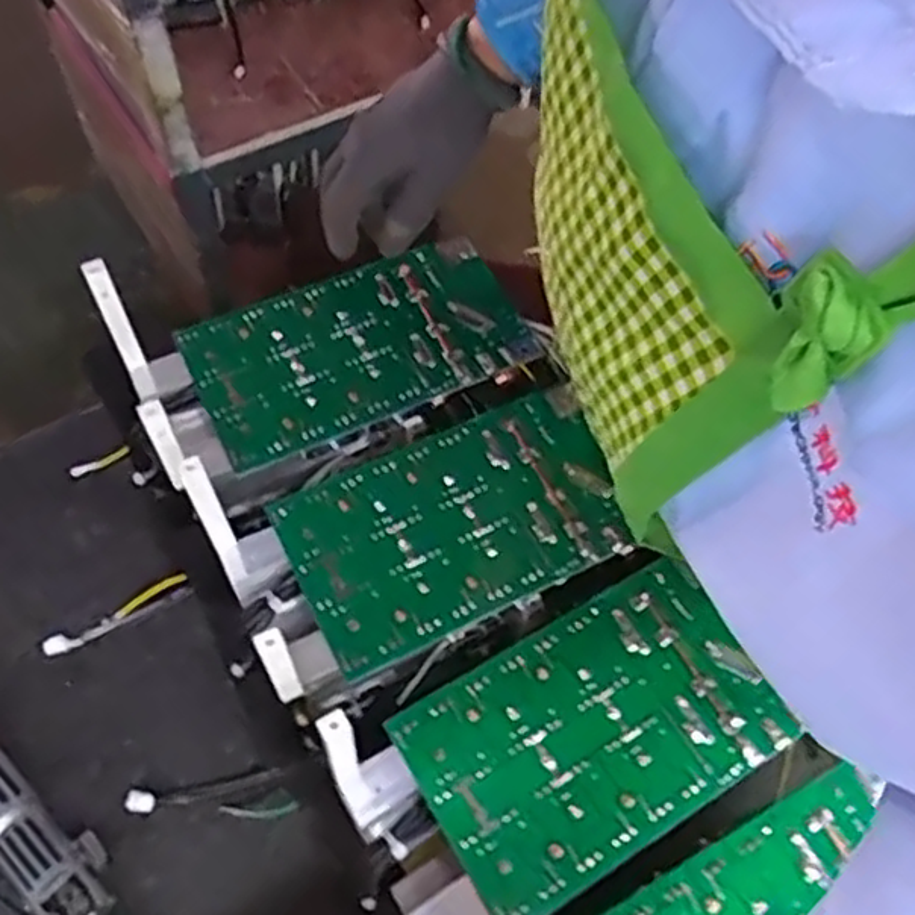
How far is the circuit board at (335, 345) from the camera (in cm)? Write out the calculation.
Edge pixels: (202, 407), (501, 289)
Physical size: about 21.9 cm
Apparent size = sqrt((501 - 202)^2 + (407 - 289)^2) = 321 px
Focal length: about 900 px
Depth = focal length * physical size / apparent size = 900 * 21.9 / 321 = 61.4 cm
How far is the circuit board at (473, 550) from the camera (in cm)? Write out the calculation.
Edge pixels: (304, 595), (602, 454)
Physical size: about 20.3 cm
Apparent size = sqrt((602 - 304)^2 + (595 - 454)^2) = 330 px
Depth = focal length * physical size / apparent size = 900 * 20.3 / 330 = 55.4 cm
